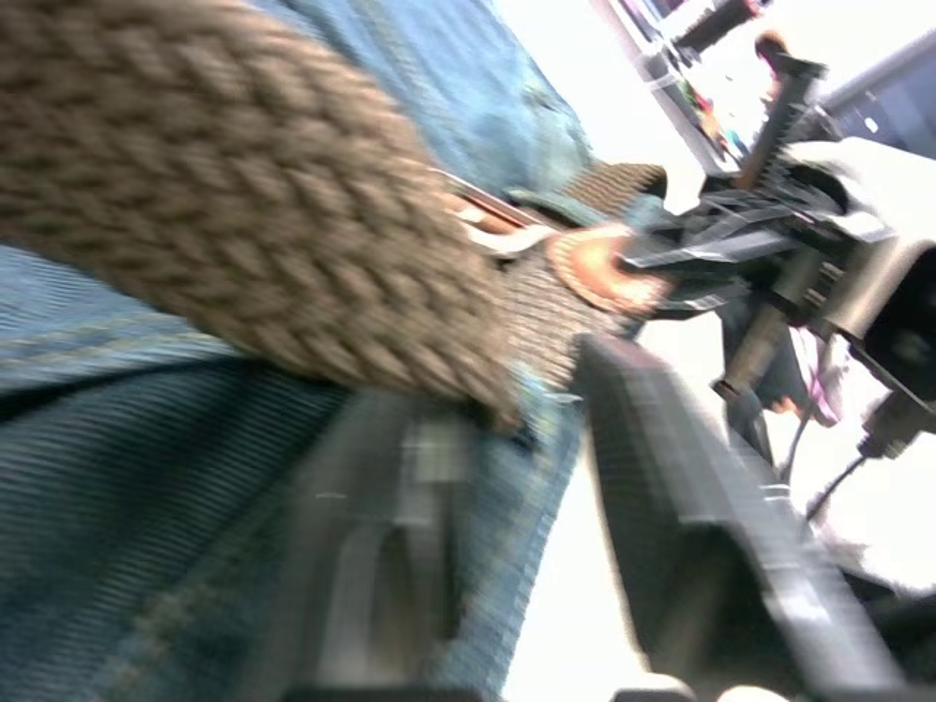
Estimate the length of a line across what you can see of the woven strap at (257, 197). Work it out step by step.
Real span ≈ 3.2 cm
Edge pixels: (200, 326), (324, 50)
Apparent span = √((324 - 200)² + (326 - 50)²) = 303 px
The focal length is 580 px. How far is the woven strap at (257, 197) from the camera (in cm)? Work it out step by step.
Distance = focal length × real span / apparent span = 580 × 3.2 / 303 = 6.1 cm
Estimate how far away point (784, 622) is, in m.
0.051
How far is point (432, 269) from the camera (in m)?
0.064
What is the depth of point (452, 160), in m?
0.220
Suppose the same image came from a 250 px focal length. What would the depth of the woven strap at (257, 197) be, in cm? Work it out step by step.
Distance = focal length × real span / apparent span = 250 × 3.2 / 303 = 2.6 cm
